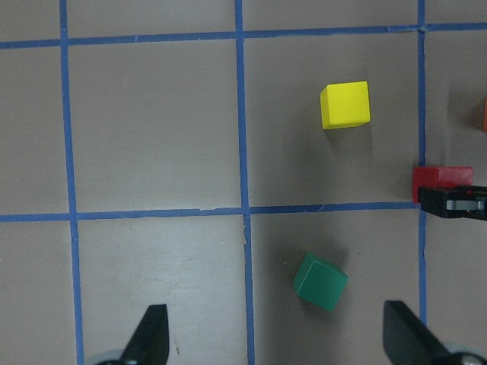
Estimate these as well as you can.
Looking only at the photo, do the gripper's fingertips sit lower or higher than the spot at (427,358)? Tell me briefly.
The gripper's fingertips are higher in the photo.
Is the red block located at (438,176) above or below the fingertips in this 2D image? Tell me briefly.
The red block located at (438,176) appears above the fingertips in the 2D image.
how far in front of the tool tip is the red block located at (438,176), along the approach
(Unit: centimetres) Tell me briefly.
27.5 centimetres more.
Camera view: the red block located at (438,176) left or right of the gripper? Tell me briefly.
Right, I think.
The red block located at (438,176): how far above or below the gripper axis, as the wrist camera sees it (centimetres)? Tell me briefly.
About 3.6 centimetres up.
